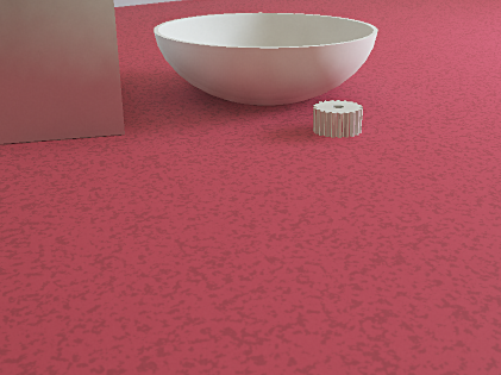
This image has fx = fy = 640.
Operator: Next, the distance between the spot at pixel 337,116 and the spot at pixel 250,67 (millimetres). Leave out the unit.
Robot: 64
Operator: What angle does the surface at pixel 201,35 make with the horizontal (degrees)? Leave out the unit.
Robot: 66
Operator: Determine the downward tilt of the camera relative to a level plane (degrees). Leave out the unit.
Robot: 23
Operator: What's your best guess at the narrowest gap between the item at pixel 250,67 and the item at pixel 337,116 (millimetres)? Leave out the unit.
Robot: 20
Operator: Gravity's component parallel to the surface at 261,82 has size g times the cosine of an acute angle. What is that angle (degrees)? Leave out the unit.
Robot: 37
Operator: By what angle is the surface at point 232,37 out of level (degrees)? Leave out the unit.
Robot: 61
